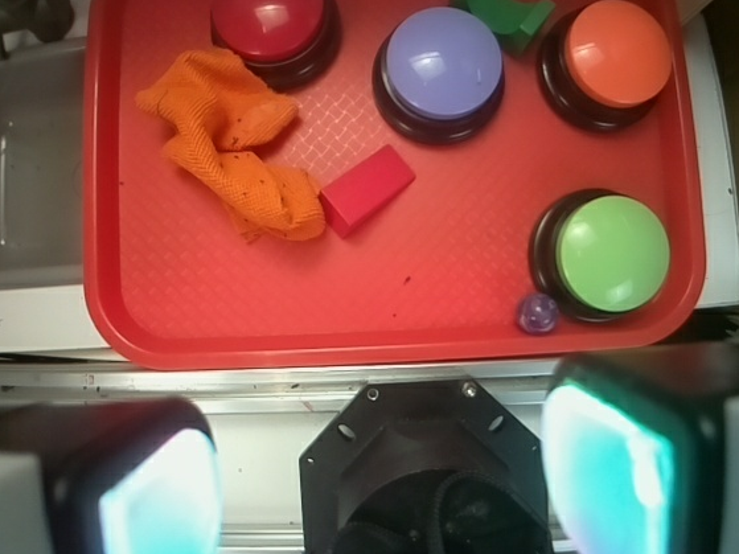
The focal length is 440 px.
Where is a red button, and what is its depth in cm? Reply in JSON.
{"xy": [269, 12], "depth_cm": 25.4}
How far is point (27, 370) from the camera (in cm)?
28.0
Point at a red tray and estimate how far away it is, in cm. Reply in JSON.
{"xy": [144, 315], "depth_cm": 28.1}
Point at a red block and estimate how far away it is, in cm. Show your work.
Location: (366, 189)
Edges: (349, 170), (380, 209)
Size in pixels = sqrt((380 - 349)**2 + (209 - 170)**2) = 50 px
Real size ~ 3.1 cm
Depth = focal length * real size / size in pixels = 440 * 3.1 / 50 = 27.3 cm
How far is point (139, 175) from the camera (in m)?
0.284
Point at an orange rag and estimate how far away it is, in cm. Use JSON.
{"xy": [229, 142], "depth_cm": 26.3}
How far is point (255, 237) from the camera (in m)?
0.281
